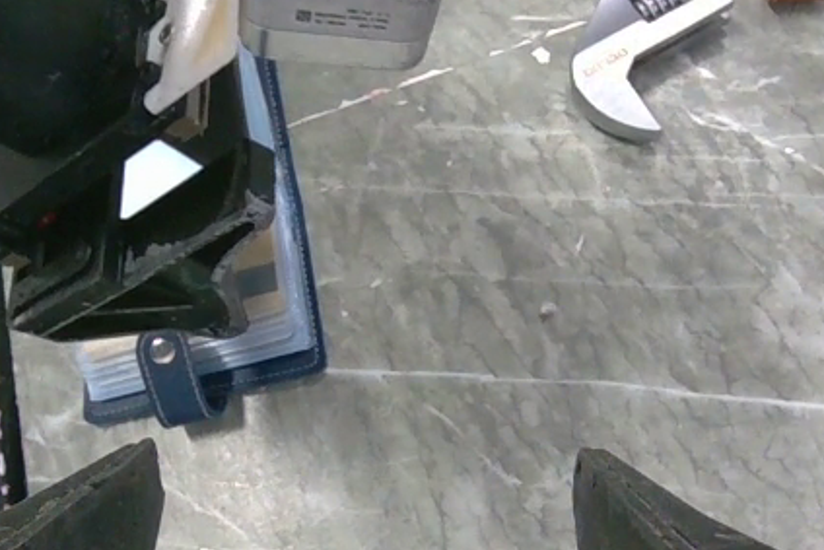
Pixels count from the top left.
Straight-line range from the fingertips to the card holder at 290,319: 18.6 cm.
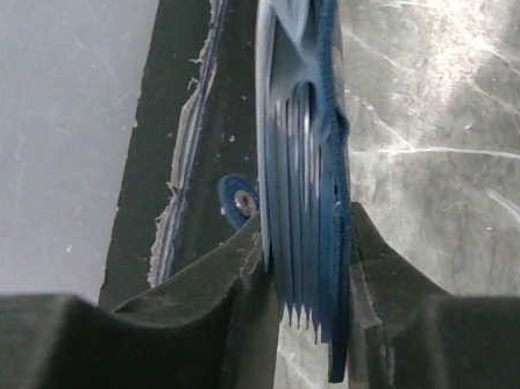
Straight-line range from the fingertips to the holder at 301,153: 6.1 cm.
